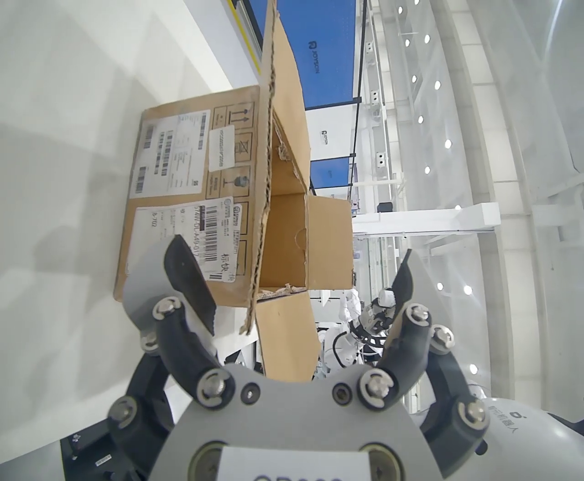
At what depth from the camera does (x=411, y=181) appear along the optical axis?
585.8cm

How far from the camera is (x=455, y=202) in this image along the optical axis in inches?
188.57

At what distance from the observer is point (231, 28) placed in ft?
5.734

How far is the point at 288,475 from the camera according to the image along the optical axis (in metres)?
0.044

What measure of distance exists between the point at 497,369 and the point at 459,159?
4.448 metres

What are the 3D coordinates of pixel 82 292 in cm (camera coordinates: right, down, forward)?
(-20.5, 5.0, 19.6)

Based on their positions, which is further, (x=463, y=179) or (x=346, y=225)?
(x=463, y=179)

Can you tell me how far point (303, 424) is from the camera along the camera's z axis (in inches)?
2.12

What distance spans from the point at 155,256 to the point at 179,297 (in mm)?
22

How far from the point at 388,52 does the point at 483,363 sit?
8.166m

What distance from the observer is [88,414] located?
191 mm

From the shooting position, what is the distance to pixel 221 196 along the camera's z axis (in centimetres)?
21.7

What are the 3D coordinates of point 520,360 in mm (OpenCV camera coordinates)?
(4093, 2221, 3632)

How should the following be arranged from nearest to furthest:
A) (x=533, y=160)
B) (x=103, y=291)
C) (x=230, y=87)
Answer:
(x=103, y=291), (x=230, y=87), (x=533, y=160)

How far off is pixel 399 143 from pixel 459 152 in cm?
174.9

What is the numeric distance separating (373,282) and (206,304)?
7009mm

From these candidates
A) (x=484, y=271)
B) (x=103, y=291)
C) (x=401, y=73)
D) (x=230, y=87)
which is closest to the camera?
(x=103, y=291)

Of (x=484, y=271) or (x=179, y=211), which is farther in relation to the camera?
(x=484, y=271)

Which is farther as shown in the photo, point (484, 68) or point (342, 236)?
point (484, 68)

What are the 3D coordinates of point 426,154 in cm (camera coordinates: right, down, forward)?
(340.7, -229.5, 566.3)

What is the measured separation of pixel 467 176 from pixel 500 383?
426.4cm

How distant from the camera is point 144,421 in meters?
0.062

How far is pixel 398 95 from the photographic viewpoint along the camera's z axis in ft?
19.356
